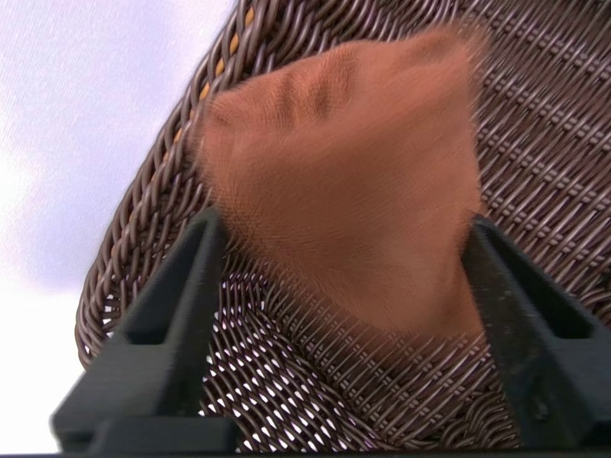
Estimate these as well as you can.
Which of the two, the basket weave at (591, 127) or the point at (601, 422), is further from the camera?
Looks like the basket weave at (591, 127).

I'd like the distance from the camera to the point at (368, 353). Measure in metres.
Roughly 0.225 metres.

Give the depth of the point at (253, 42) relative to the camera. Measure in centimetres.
Somewhere near 15.0 centimetres.

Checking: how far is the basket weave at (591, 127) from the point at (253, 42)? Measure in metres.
Somewhere around 0.146 metres.

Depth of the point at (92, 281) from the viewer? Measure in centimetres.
19.4 centimetres or so.

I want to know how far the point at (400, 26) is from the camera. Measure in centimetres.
21.5 centimetres, roughly.

